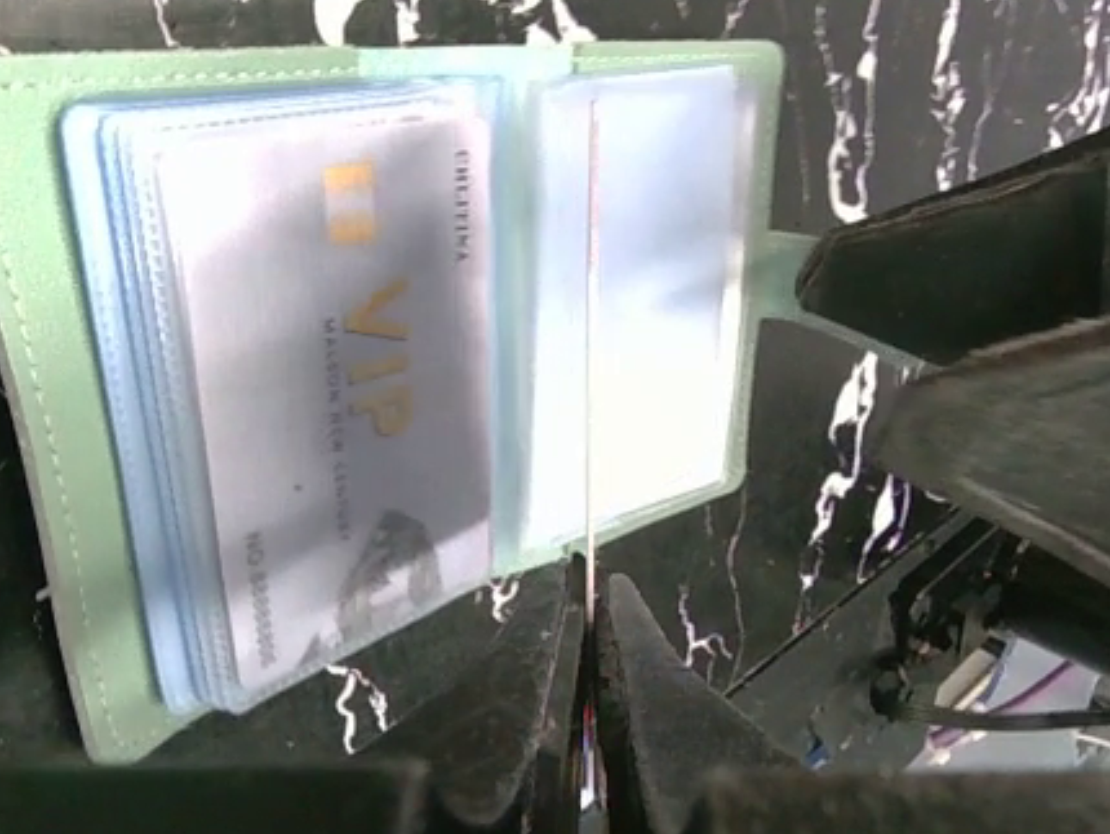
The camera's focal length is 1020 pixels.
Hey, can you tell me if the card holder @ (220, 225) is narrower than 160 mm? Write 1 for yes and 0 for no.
1
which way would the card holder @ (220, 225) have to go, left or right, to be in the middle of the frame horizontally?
right
